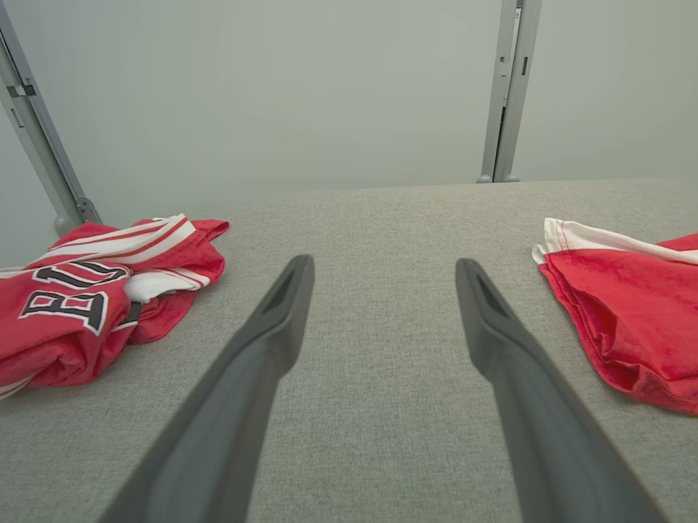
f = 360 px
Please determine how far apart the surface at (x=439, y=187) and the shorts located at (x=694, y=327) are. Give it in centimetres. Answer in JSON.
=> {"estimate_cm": 32.3}
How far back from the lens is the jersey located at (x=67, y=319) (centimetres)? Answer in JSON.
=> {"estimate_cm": 21.4}
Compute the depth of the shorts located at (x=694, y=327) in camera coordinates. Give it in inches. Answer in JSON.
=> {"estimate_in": 8.5}
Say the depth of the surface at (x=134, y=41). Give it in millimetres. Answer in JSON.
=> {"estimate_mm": 696}
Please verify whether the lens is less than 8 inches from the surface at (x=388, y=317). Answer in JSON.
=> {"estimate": false}
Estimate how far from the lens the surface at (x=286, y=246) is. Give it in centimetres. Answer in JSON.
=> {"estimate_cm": 36.3}
